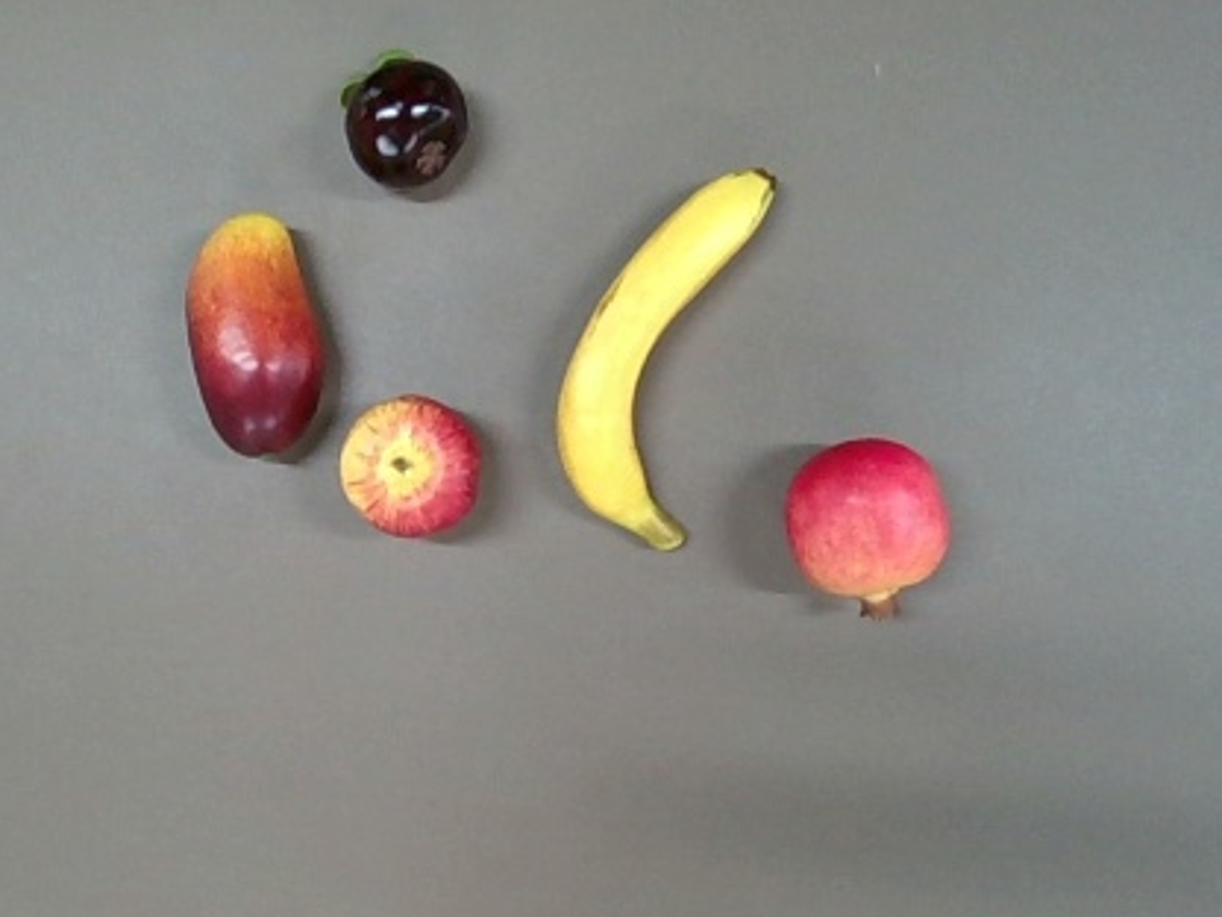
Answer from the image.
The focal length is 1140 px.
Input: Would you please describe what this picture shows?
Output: The picture shows a banana and four other fruit-like items in red, orange-red and dark purple spread out on a plain grey surface.
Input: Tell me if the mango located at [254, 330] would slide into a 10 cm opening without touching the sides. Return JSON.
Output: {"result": true}
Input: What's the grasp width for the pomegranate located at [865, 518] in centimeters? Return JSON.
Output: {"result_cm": 7.8}
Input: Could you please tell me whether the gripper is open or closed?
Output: I can't tell, because no gripper is visible in the photo.
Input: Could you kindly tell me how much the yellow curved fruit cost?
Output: I'm afraid I can't tell its price from the photo.
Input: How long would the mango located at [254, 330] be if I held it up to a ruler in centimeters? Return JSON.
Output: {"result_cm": 11.7}
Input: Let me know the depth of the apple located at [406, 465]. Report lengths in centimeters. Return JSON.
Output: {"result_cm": 55.8}
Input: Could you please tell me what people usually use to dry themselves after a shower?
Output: A towel
